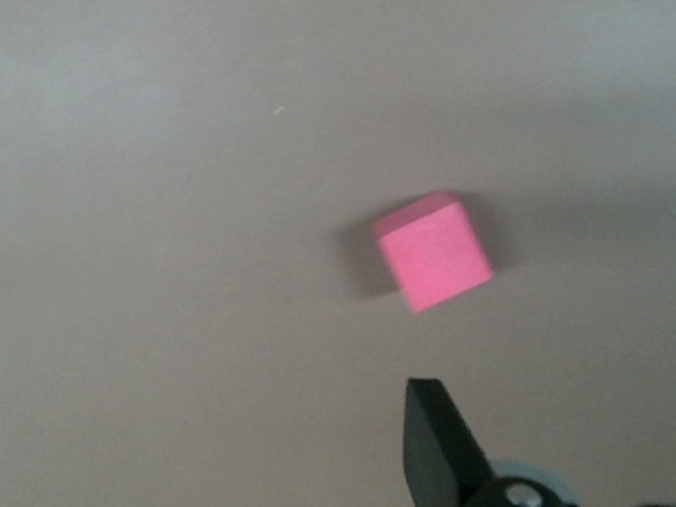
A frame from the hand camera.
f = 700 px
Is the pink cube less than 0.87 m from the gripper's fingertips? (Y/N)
Y.
